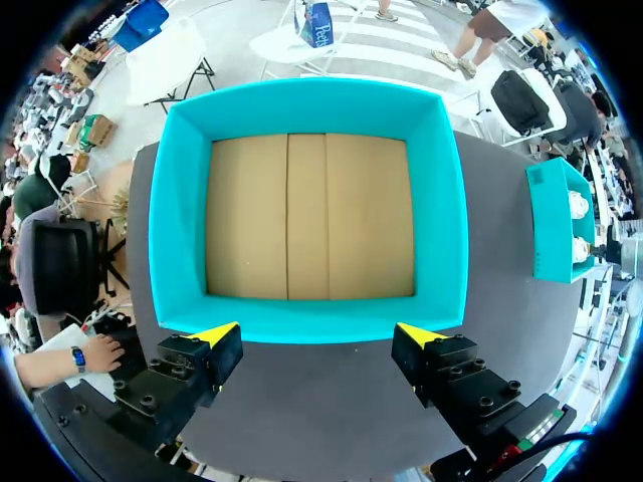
measured depth of the spot at (274,121) (millimeters) = 285
the spot at (400,374) depth value (millimeters) = 342
est. distance the spot at (259,170) to the spot at (215,364) (millimeters) = 316
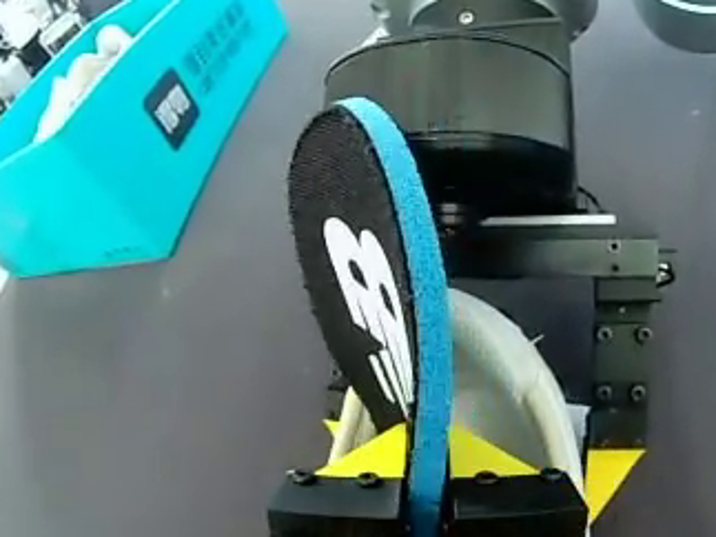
measured depth of the spot at (56,254) (millimeters) = 386
the spot at (402,207) depth value (millimeters) = 85
est. distance the spot at (56,254) to the spot at (402,207) (millimeters) = 426
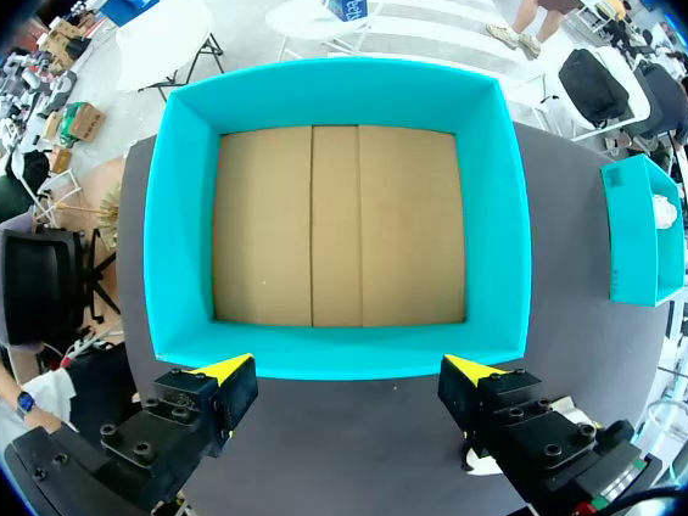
measured depth of the spot at (553,375) (millimeters) = 332
the spot at (155,274) depth value (millimeters) = 211
est. distance the spot at (527,184) to the spot at (553,375) (millimeters) = 361
